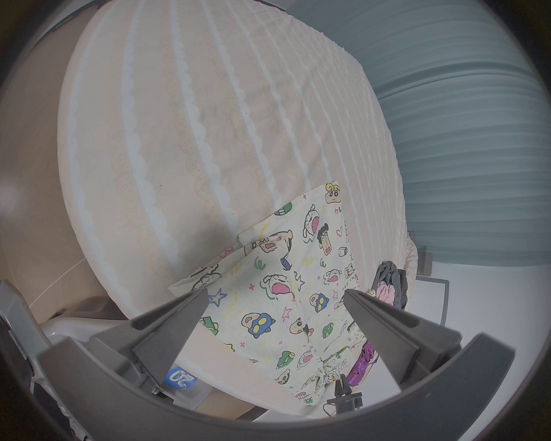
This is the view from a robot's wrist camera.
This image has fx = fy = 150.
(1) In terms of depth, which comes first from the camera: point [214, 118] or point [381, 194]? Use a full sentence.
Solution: Checking point [214, 118] against point [381, 194], the one with less depth is point [214, 118].
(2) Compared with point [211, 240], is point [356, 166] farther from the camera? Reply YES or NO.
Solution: YES
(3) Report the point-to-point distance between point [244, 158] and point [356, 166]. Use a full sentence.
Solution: Measured in 3D, the distance from point [244, 158] to point [356, 166] is 35.3 cm.
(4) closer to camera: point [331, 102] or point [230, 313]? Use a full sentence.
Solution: Of point [331, 102] and point [230, 313], the lower depth value goes to point [230, 313].
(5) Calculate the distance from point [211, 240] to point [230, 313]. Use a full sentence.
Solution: Between point [211, 240] and point [230, 313], the distance is 9.3 cm.
